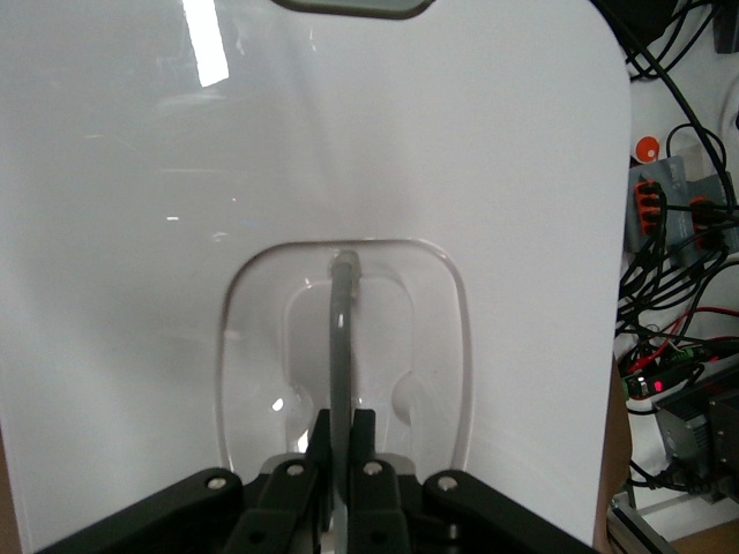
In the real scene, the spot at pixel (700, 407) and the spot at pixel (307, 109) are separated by 58.1 cm, point to point.
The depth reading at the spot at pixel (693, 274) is 51.4 cm.
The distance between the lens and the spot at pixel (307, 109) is 15.0 cm.
